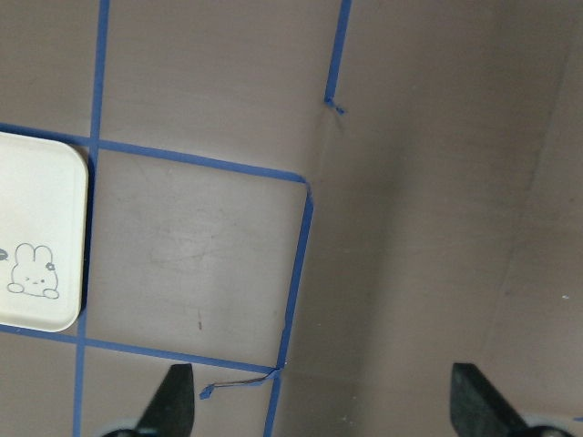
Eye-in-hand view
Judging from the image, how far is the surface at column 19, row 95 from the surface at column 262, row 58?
Roughly 26 centimeters

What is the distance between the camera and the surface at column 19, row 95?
Roughly 44 centimeters

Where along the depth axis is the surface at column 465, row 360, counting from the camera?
Roughly 51 centimeters

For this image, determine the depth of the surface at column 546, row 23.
Roughly 43 centimeters

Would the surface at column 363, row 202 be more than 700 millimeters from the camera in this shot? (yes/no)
No

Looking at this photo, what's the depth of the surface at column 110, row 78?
Roughly 44 centimeters

